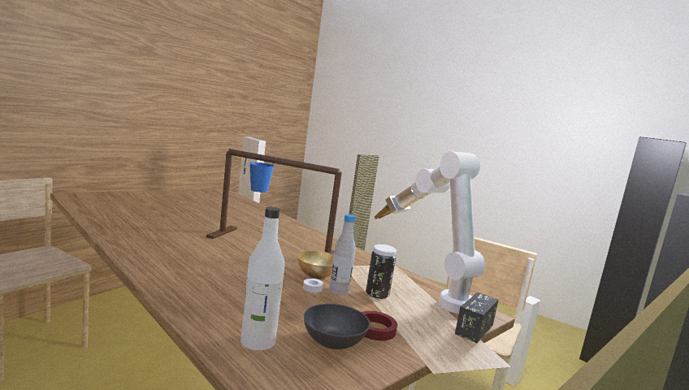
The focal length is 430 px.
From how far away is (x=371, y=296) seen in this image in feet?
4.111

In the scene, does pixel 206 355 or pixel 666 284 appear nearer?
pixel 206 355

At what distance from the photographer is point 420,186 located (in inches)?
56.22

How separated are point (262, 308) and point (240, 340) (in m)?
0.105

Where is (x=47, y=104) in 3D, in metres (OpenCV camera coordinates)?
(-1.644, -0.502, 2.383)

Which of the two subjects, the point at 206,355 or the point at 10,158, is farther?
the point at 10,158

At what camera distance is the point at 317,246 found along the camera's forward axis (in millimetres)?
1644

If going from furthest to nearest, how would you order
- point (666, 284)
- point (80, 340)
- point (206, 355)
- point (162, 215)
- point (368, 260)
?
point (80, 340), point (666, 284), point (162, 215), point (368, 260), point (206, 355)

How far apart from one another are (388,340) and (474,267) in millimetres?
348

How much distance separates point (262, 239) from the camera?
2.927 feet

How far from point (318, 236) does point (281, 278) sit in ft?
2.870

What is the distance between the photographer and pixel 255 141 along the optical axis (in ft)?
8.669

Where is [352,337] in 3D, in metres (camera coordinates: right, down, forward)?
(0.016, 0.303, 0.916)

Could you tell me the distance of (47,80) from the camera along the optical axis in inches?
92.79

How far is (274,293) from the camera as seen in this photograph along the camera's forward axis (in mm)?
897

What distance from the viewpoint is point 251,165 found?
1516mm

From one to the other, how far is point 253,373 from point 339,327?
0.858 ft
